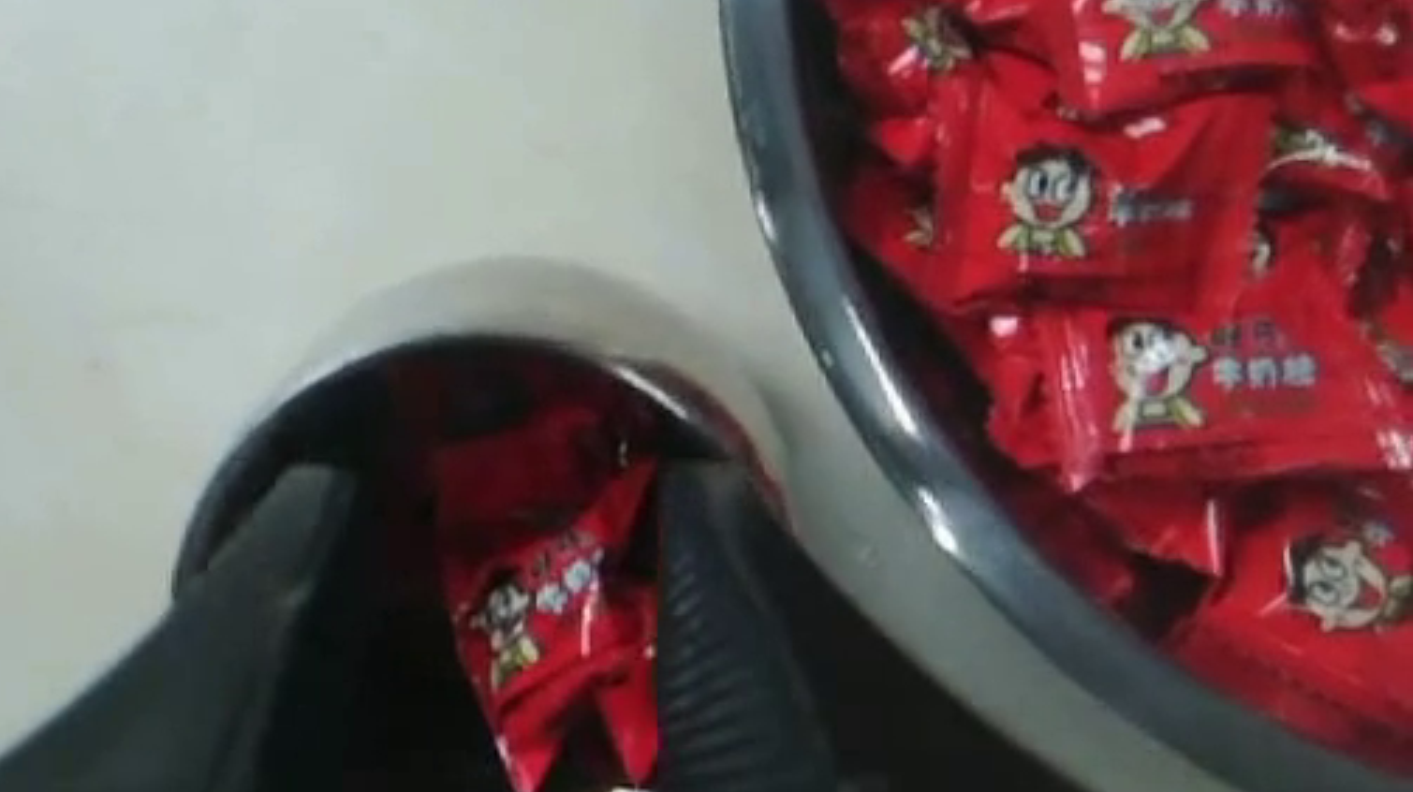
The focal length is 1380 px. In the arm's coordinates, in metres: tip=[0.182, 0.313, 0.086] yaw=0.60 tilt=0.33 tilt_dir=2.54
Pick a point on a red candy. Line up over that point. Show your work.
Red candy: pixel (537, 608)
Where the gripper would land: (566, 408)
Gap right in the image: about -0.003 m
Gap up in the image: about -0.026 m
Image right, in the arm's axes = (cos(yaw), sin(yaw)) = (cos(0.60), sin(0.60)) = (0.825, 0.565)
Image up, in the arm's axes = (-sin(yaw), cos(yaw)) = (-0.565, 0.825)
Move = gap right * image right + gap up * image up = -0.003 * (0.825, 0.565) + (-0.026) * (-0.565, 0.825) = (0.012, -0.023) m
New position = tip + move = (0.182, 0.313) + (0.012, -0.023) = (0.194, 0.290) m
Length of the move = sqrt(0.012^2 + (-0.023)^2) = 0.026 m
Lined up before the move (within 0.02 m)? 0.026 >= 0.02, so no
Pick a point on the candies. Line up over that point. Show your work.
Candies: pixel (1113, 144)
Where the gripper would land: (566, 408)
Gap right in the image: about 0.069 m
Gap up in the image: about 0.036 m
Image right, in the arm's axes = (cos(yaw), sin(yaw)) = (cos(0.60), sin(0.60)) = (0.825, 0.565)
Image up, in the arm's axes = (-sin(yaw), cos(yaw)) = (-0.565, 0.825)
Move = gap right * image right + gap up * image up = 0.069 * (0.825, 0.565) + 0.036 * (-0.565, 0.825) = (0.037, 0.069) m
New position = tip + move = (0.182, 0.313) + (0.037, 0.069) = (0.219, 0.382) m
Length of the move = sqrt(0.037^2 + 0.069^2) = 0.078 m
Lined up before the move (within 0.02 m)? 0.078 >= 0.02, so no
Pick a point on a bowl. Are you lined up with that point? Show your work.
Bowl: pixel (762, 4)
Where the gripper would land: (566, 408)
Gap right in the image: about 0.024 m
Gap up in the image: about 0.054 m
Image right, in the arm's axes = (cos(yaw), sin(yaw)) = (cos(0.60), sin(0.60)) = (0.825, 0.565)
Image up, in the arm's axes = (-sin(yaw), cos(yaw)) = (-0.565, 0.825)
Move = gap right * image right + gap up * image up = 0.024 * (0.825, 0.565) + 0.054 * (-0.565, 0.825) = (-0.011, 0.058) m
New position = tip + move = (0.182, 0.313) + (-0.011, 0.058) = (0.171, 0.371) m
Length of the move = sqrt((-0.011)^2 + 0.058^2) = 0.059 m
Lined up (within 0.02 m)? 0.059 >= 0.02, so no
